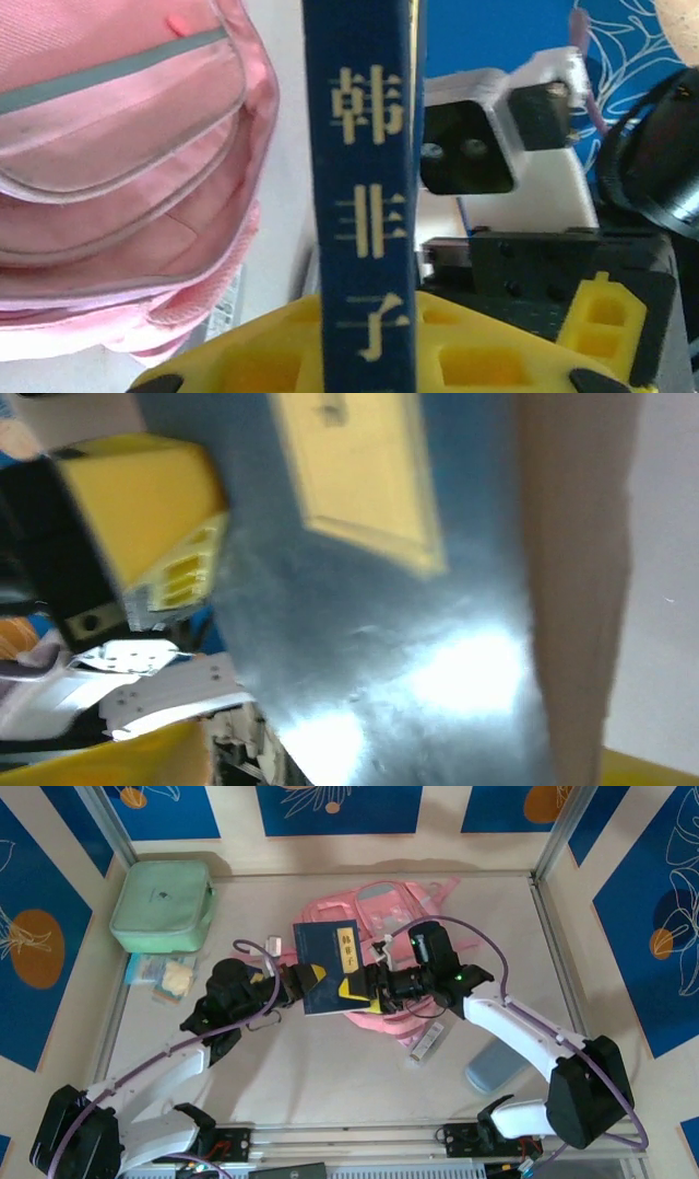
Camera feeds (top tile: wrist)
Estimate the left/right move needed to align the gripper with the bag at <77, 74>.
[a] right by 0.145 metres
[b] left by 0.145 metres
[b] left by 0.145 metres
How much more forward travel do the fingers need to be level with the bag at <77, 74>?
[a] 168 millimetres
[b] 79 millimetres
[a] 168 millimetres
